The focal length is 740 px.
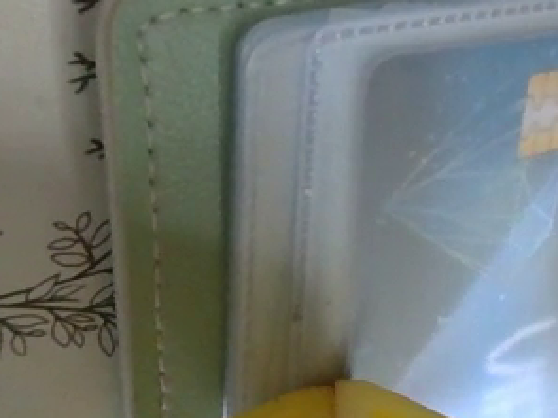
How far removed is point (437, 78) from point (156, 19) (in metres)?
0.034

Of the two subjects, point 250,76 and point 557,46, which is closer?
point 250,76

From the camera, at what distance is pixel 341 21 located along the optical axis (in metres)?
0.073

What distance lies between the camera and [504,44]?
0.087m

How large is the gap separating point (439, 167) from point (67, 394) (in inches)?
1.98

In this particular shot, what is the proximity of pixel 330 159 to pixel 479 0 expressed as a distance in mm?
25

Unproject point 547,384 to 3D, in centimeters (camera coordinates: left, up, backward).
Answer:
(-4.6, -3.0, -12.6)

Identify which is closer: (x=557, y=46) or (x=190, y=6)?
(x=190, y=6)

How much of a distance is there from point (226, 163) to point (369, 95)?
17 mm

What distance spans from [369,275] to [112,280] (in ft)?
0.101

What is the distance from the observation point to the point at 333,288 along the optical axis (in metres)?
0.087

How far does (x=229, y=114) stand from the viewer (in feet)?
0.242

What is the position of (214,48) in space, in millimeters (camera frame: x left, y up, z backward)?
(6, 15, -70)

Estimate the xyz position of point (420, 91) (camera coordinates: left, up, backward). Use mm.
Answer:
(-16, 13, -83)

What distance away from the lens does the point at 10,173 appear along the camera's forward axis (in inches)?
2.71

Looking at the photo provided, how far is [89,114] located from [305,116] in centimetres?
2.1

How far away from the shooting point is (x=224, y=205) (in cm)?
7.8

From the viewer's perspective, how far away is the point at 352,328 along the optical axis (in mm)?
93

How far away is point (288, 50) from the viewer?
0.234ft

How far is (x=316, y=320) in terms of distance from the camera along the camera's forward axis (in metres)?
0.088

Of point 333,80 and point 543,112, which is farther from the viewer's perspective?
point 543,112
